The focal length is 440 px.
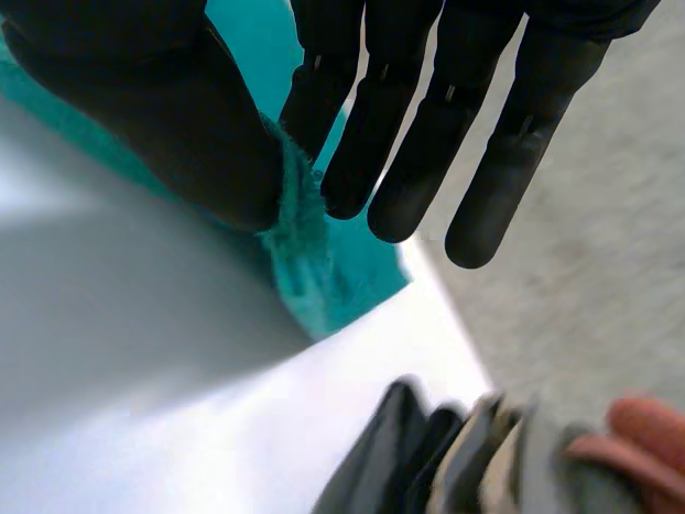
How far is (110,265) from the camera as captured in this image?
7.12 inches

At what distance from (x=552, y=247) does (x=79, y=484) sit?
0.51 meters

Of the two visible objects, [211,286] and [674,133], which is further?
[674,133]

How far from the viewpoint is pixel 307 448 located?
0.23 metres

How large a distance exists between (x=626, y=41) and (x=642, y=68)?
0.03 m

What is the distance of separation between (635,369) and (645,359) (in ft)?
0.05

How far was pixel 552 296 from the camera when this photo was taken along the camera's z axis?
52.1 cm

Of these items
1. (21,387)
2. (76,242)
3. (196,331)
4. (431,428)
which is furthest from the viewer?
(431,428)

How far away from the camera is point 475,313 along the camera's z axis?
1.832 feet

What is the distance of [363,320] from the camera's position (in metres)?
0.37

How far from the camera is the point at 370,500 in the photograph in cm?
22.3

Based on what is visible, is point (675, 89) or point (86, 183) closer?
point (86, 183)

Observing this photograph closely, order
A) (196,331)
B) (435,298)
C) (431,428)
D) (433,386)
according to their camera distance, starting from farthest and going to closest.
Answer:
(435,298) → (433,386) → (431,428) → (196,331)

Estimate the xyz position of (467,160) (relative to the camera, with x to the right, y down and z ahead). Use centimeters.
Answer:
(15.4, -12.0, 53.7)

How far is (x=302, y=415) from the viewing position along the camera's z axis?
0.24 metres

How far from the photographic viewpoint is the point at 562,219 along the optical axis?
0.51m

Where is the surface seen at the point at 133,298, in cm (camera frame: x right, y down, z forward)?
(-8.9, 1.8, 18.3)

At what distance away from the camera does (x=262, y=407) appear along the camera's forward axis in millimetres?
220

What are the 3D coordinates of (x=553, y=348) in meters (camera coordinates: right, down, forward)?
(0.256, 0.111, 0.528)

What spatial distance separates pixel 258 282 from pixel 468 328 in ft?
1.24

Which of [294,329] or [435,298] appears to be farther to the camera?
[435,298]

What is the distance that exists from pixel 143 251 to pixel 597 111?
0.49 metres
